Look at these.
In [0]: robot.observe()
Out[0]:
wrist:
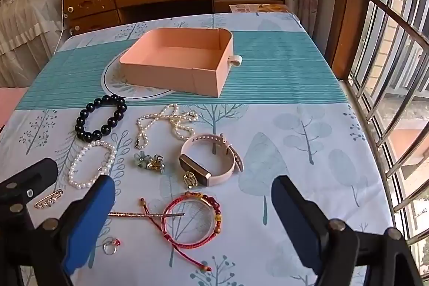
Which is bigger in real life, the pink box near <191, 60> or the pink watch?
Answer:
the pink box
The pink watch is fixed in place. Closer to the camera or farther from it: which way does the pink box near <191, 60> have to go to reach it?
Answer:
closer
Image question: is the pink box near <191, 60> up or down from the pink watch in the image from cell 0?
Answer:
up
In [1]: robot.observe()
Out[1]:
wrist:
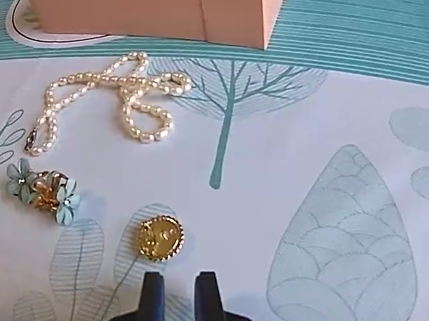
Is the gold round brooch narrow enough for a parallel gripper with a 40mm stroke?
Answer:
yep
